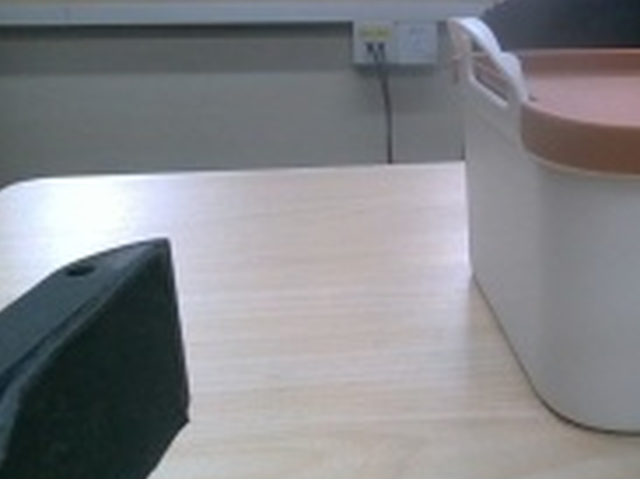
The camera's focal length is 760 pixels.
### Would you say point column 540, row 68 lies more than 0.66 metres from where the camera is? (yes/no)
no

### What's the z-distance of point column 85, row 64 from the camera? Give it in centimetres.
157.2 centimetres

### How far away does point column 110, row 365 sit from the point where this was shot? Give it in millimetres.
85 millimetres

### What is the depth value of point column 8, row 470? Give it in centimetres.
6.8 centimetres

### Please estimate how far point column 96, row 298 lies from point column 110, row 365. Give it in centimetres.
0.7 centimetres

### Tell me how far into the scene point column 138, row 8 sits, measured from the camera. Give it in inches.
60.1 inches

